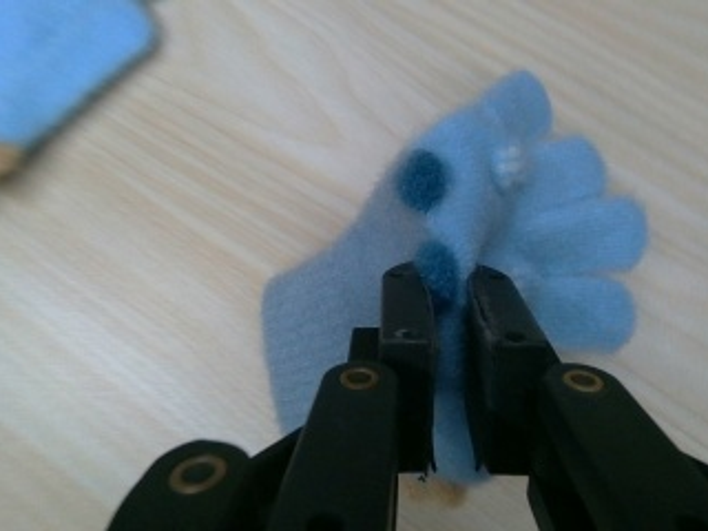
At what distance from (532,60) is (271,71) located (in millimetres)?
90

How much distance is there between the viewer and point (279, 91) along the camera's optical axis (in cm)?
16.6

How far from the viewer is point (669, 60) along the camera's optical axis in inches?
6.19

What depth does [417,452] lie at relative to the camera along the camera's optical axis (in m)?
0.066

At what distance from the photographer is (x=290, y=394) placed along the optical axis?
139 millimetres

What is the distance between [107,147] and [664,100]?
0.189m

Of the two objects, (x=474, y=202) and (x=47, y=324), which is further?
(x=47, y=324)

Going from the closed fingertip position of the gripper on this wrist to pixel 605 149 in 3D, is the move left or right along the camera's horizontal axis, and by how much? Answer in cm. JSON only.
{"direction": "right", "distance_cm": 6.6}

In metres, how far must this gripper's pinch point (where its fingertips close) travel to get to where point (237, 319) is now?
0.069

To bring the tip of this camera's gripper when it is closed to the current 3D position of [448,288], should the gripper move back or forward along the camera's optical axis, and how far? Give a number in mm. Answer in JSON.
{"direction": "back", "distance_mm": 27}

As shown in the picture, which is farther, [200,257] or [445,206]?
[200,257]

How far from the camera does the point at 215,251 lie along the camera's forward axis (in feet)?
0.519

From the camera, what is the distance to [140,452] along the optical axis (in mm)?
149

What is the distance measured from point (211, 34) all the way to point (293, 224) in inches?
2.98

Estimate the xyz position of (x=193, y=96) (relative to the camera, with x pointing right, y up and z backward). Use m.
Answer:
(-0.054, 0.058, -0.168)

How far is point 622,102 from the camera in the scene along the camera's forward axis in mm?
156

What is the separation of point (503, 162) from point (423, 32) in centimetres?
9.6

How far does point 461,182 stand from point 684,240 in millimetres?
106

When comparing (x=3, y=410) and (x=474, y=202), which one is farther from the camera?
(x=3, y=410)

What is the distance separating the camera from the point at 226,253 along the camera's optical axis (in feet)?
0.518

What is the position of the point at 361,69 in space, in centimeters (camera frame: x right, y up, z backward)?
(0.3, 6.7, -16.6)

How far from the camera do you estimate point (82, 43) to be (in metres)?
0.164

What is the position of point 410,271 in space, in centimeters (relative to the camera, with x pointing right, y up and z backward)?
(1.0, -0.1, -8.7)

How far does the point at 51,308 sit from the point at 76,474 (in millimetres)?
51

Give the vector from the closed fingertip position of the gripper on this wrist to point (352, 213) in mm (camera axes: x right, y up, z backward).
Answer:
(-18, 23, -46)
